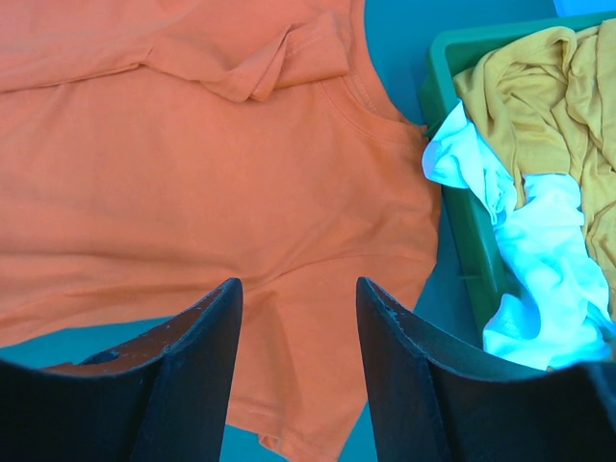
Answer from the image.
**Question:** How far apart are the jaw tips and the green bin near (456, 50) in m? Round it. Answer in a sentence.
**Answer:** The fingertips are 0.25m from the green bin near (456, 50).

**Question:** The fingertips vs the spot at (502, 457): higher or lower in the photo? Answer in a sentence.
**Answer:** The fingertips are higher in the photo.

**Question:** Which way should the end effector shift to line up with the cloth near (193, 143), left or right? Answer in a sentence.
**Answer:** For the cloth near (193, 143), it's left.

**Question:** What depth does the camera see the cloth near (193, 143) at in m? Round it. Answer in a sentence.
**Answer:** It's roughly 0.31m from the lens.

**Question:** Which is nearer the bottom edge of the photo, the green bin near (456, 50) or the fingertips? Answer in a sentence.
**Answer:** The fingertips are closer to the bottom edge than the green bin near (456, 50).

